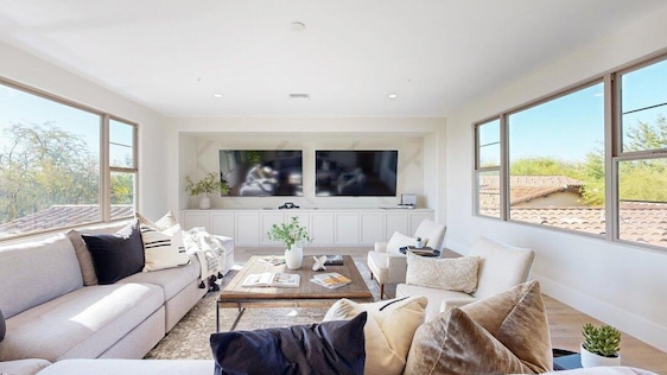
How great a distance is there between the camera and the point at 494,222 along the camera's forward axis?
432cm

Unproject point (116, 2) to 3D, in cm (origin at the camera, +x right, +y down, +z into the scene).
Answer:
(-149, -127, 197)

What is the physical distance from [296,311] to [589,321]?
8.51 feet

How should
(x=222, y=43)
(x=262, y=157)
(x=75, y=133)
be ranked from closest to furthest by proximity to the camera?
(x=222, y=43), (x=75, y=133), (x=262, y=157)

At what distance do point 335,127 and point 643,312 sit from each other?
432 centimetres

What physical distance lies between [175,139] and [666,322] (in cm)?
634

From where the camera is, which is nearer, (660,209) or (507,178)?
(660,209)

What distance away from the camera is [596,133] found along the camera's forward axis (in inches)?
116

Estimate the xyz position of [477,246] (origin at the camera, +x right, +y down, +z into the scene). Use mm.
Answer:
(1117, 456, 2442)

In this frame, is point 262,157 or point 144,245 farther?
point 262,157

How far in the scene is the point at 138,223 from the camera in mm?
2817

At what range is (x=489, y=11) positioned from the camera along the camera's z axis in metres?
2.24

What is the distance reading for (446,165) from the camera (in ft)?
18.4

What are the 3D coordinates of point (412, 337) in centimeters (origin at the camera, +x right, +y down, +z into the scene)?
(25, 48, 100)

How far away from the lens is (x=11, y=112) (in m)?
2.65

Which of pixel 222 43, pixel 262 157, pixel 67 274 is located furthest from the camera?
pixel 262 157

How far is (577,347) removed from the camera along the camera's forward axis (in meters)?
2.40

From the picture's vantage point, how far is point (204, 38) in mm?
2494

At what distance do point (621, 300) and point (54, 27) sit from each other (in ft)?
16.7

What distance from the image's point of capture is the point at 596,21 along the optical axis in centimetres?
247

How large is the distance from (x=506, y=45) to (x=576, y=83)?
0.87m

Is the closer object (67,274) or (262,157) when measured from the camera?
(67,274)

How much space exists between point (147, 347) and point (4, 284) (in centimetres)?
93
